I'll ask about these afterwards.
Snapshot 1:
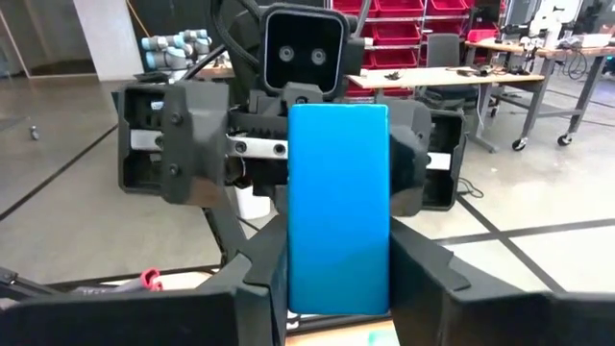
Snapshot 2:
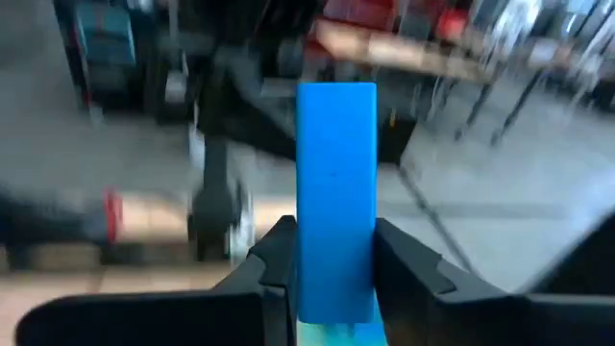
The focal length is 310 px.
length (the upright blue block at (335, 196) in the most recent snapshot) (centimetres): 7.1
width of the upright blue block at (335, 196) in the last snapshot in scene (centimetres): 2.3
